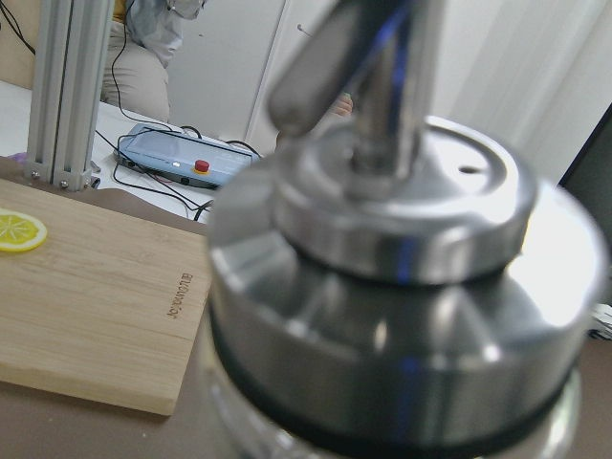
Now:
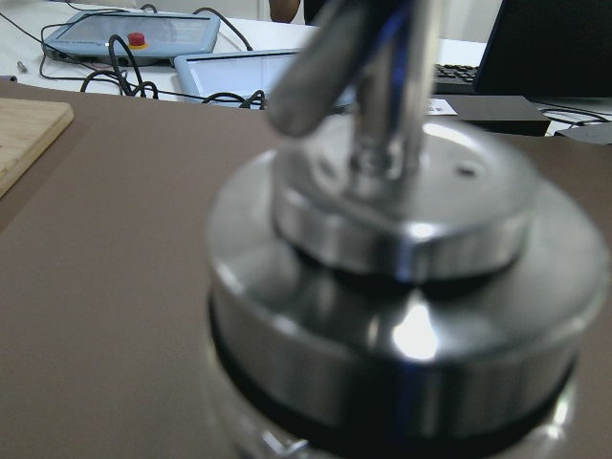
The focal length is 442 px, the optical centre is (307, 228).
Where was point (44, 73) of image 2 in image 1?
[116, 177]
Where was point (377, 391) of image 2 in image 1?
moved
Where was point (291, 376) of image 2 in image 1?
moved
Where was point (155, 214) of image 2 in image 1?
hidden
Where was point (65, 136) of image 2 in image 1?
hidden
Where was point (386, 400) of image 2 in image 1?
moved
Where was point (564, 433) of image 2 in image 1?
out of view
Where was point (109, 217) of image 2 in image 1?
hidden
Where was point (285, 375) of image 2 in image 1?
moved
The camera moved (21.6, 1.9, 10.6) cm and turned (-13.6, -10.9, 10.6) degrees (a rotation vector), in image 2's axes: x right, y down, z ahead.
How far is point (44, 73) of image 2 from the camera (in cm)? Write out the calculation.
Match in image 1: (116, 177)
Lens distortion: small
Corrected for the turn = (116, 177) rotated by (13.6, 10.9, -10.6) degrees = (187, 102)
Disparity in x = 187 - 44 = 143 px
Pixels from centre = 187 - 307 = -120 px
Depth = (focal length * move right - pixels from centre * move ahead) / disparity = (442 * 21.6 - (-120) * 10.6) / 143 = (9547.2 - (-1272)) / 143 = 10819.2 / 143 = 75.7 cm
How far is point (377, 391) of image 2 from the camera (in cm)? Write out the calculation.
Match in image 1: it moved, so can't triangulate
Estimated depth: about 14.1 cm
